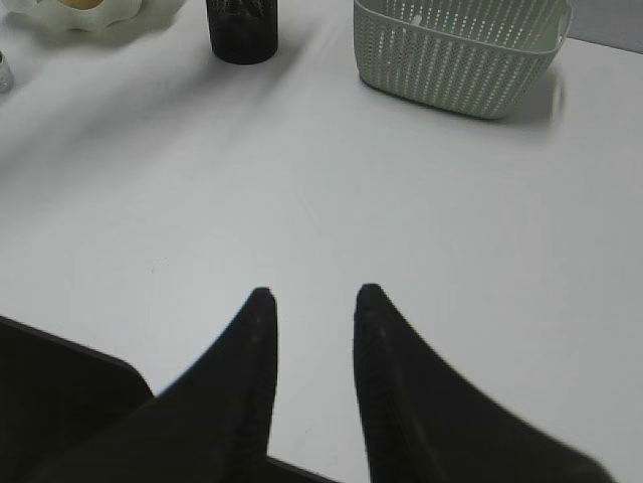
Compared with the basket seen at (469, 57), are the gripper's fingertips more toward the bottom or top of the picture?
bottom
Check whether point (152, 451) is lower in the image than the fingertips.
yes
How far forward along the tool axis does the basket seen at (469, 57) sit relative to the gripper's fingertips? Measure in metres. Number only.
0.383
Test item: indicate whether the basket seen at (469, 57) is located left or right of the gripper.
right
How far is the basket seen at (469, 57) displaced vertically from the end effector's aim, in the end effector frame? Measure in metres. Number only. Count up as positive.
0.022
